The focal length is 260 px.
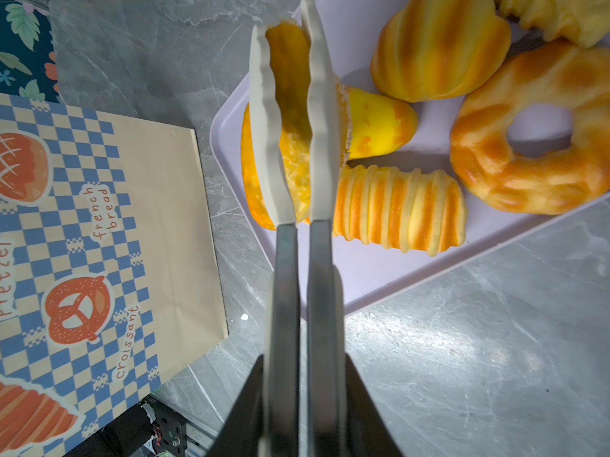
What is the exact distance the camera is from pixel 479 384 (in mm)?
231

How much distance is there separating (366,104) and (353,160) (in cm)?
5.4

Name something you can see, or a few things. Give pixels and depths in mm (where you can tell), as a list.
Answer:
- tray [374,277]: 259 mm
- loaf [292,158]

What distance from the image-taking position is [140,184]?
0.274m

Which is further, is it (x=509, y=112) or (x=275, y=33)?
(x=509, y=112)

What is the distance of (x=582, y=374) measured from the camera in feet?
0.650

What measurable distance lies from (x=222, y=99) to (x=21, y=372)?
0.994 ft

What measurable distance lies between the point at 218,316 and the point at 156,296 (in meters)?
0.100

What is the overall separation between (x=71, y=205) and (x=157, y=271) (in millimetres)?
96

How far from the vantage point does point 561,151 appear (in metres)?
0.172

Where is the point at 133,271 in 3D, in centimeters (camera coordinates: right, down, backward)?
(-17.2, 4.0, -25.7)

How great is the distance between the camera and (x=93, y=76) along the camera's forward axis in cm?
45.3

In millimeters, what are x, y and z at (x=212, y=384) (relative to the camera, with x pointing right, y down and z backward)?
(-143, 226, -403)

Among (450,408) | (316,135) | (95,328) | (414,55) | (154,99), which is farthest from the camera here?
(154,99)

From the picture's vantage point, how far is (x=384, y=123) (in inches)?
8.12

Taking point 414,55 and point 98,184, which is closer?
point 414,55

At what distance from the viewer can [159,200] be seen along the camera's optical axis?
0.954 feet

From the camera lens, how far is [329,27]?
0.247m
